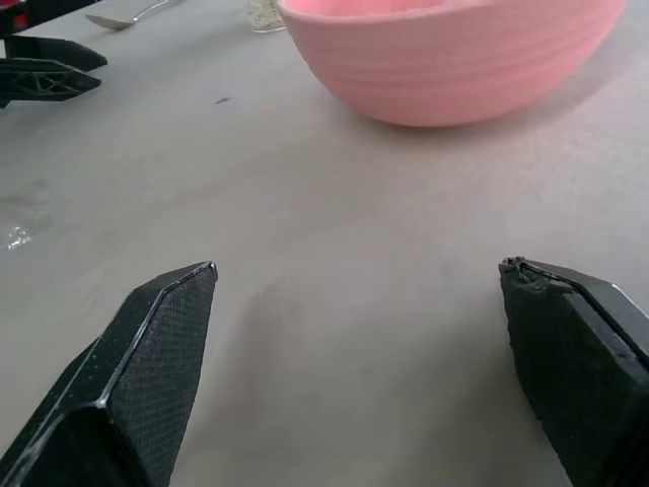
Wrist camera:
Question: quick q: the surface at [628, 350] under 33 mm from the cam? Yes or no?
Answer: No

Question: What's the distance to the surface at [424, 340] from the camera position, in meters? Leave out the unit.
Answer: 0.100

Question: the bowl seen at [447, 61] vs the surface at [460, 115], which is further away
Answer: surface at [460, 115]

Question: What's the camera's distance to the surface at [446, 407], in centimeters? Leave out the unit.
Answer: 8.7

